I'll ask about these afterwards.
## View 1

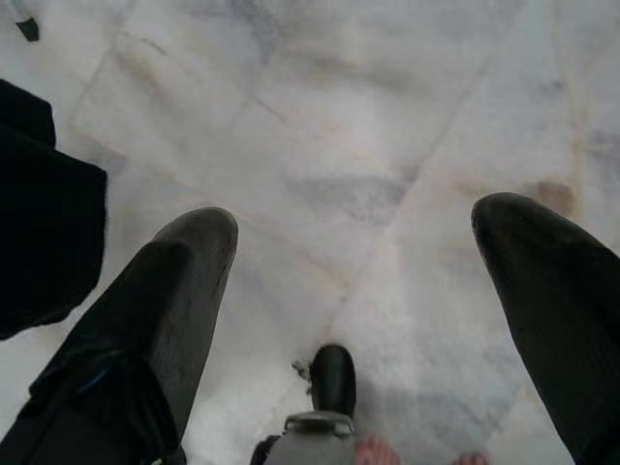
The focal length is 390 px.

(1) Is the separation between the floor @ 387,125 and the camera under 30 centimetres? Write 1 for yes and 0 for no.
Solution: 0
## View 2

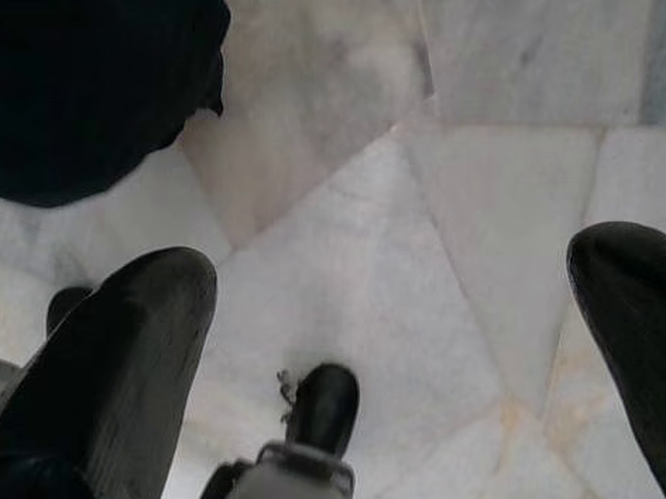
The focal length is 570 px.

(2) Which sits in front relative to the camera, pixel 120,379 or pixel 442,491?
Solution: pixel 120,379
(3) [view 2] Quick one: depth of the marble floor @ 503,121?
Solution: 65.3 centimetres
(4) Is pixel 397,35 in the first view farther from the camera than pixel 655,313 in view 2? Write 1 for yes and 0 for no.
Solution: 1
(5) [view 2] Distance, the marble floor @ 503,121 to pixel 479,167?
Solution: 5.7 centimetres
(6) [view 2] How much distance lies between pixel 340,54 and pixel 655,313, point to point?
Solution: 61.8 centimetres
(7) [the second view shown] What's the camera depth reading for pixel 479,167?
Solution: 65.2 centimetres
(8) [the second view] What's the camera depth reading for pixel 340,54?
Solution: 65.1 centimetres
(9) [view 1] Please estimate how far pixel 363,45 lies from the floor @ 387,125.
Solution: 14.6 centimetres
